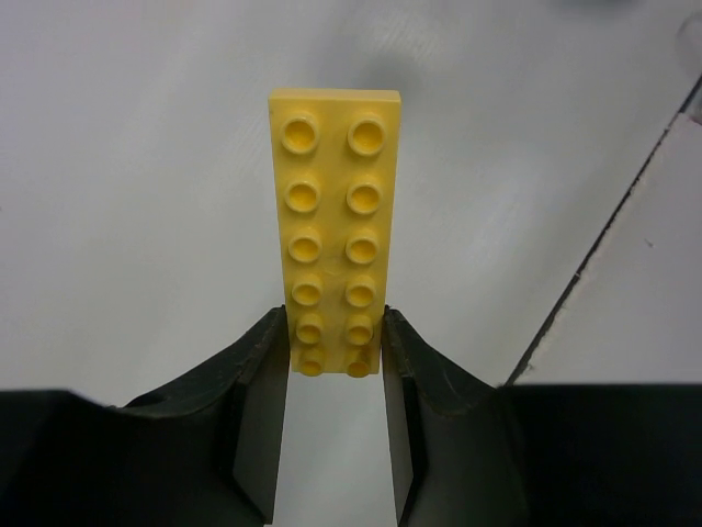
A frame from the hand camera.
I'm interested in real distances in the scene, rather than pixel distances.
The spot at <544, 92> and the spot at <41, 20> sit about 43.7 centimeters from each other.
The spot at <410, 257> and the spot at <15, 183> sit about 34.2 centimeters from each other.
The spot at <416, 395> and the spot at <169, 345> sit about 35.1 centimeters from each other.
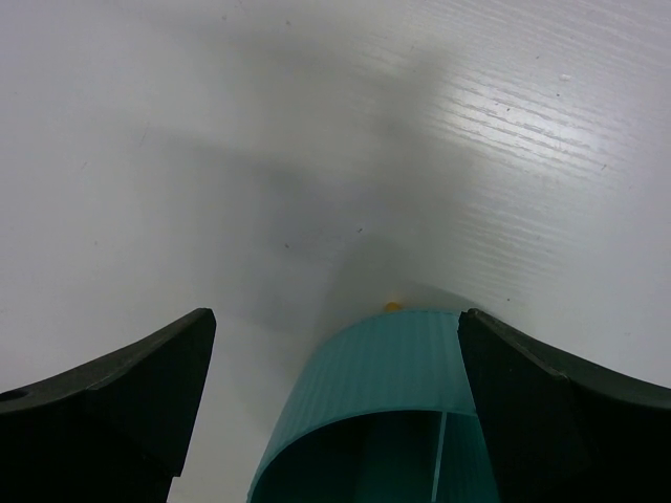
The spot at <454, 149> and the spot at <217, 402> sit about 21.3 centimeters from each other.
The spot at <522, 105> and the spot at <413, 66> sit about 5.2 centimeters from each other.
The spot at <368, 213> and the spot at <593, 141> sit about 10.8 centimeters from each other.
